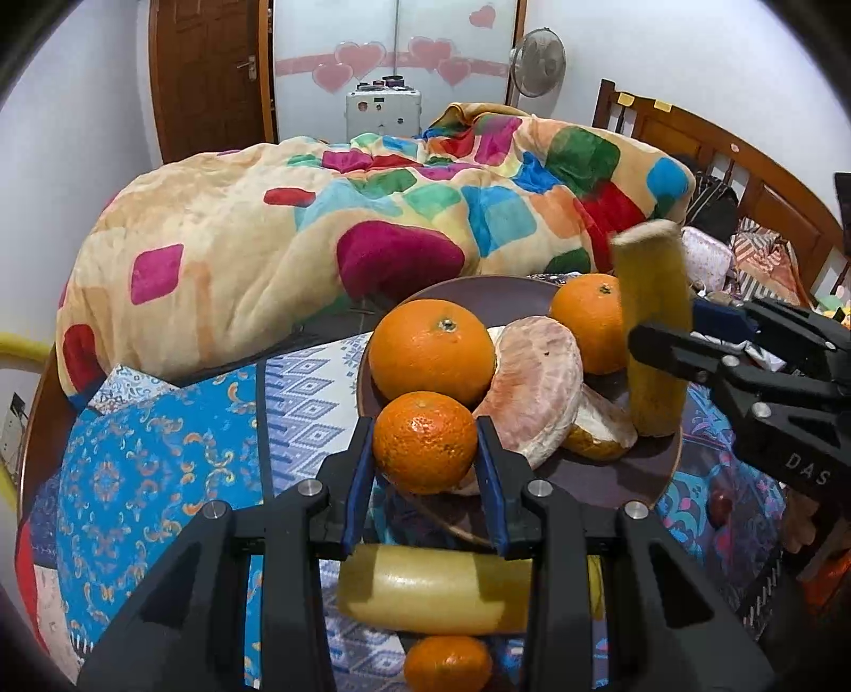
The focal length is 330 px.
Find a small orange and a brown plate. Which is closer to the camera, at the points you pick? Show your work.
Small orange: pixel (424, 441), depth ≈ 9.7 cm
Brown plate: pixel (610, 478), depth ≈ 14.0 cm
Depths: 9.7 < 14.0
Answer: small orange
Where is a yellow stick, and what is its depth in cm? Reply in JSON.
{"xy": [435, 589], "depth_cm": 9.2}
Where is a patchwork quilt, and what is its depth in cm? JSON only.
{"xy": [330, 222], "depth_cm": 34.0}
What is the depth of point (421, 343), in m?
0.147
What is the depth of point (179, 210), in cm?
39.0
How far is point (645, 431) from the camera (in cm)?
14.1
